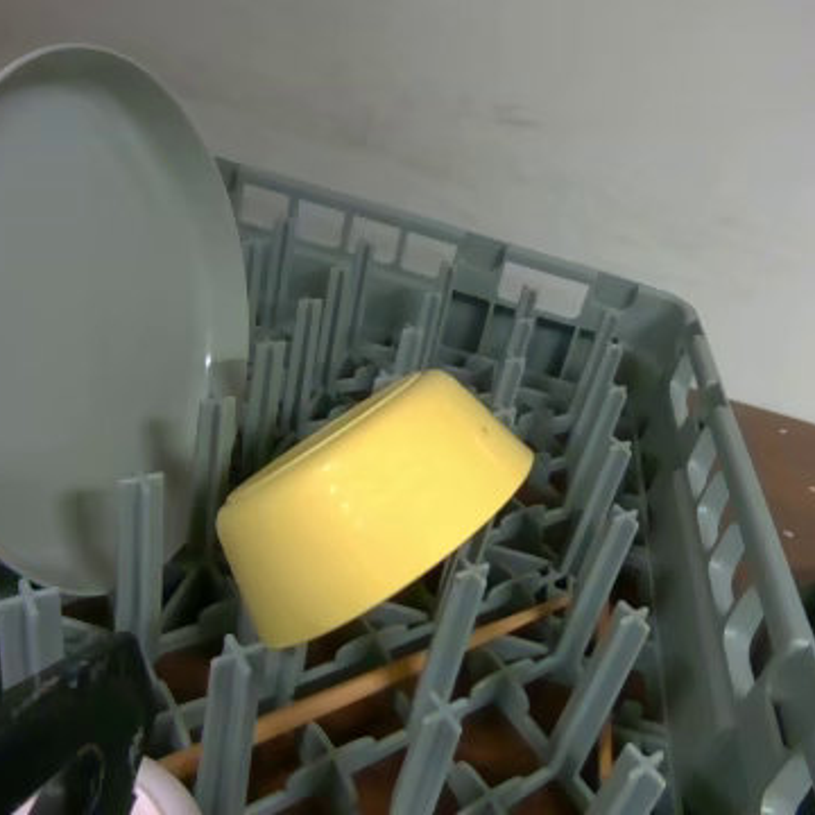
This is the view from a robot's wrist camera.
Does aligning the hand with the plate @ <46, 295> involve moving right?
A: No
B: Yes
A
How far forward is the plate @ <46, 295>, measured from the fingertips along where the gripper points?
A: 16.9 cm
B: 28.2 cm
C: 10.2 cm
A
